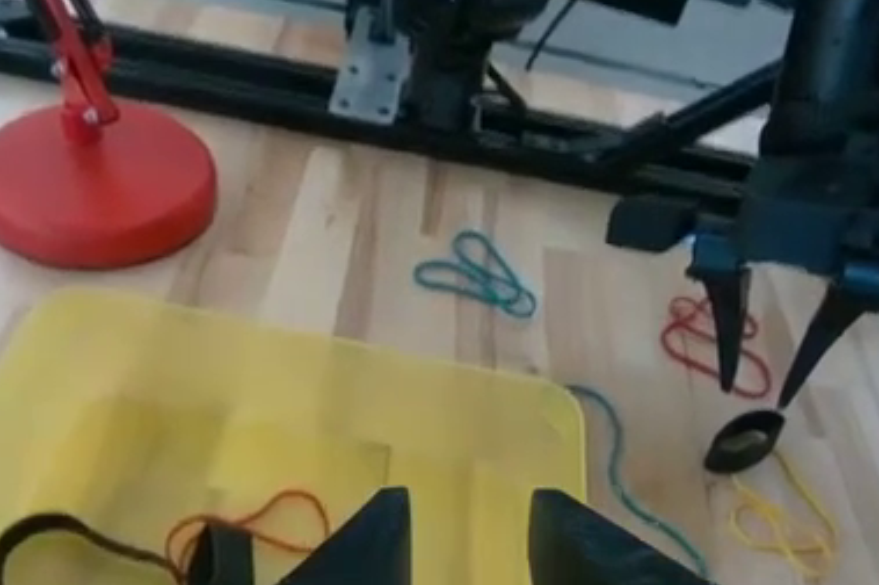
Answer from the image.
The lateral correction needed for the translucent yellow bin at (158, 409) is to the left.
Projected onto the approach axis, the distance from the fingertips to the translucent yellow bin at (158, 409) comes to 26 cm.
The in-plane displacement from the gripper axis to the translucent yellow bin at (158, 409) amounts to 14 cm to the left and 9 cm down.
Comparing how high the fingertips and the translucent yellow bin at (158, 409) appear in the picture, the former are lower.
